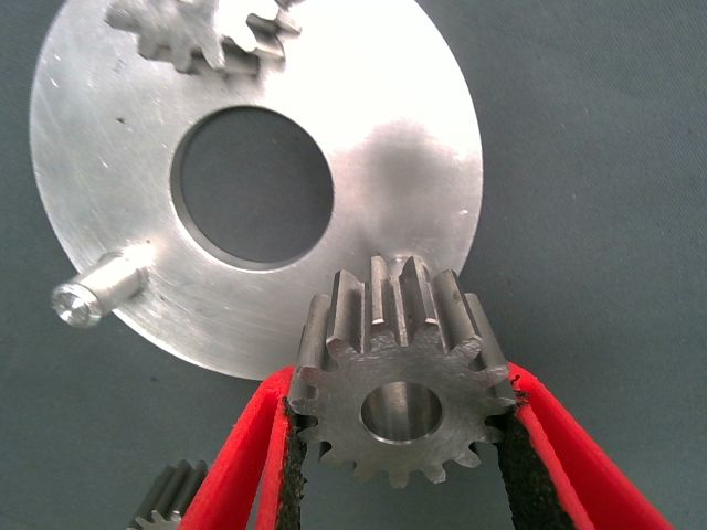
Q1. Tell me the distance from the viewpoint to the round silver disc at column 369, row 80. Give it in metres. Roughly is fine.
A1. 0.11 m

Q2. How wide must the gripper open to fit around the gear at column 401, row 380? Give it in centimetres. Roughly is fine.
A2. 4 cm

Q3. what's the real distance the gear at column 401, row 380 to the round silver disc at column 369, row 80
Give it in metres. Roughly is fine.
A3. 0.08 m

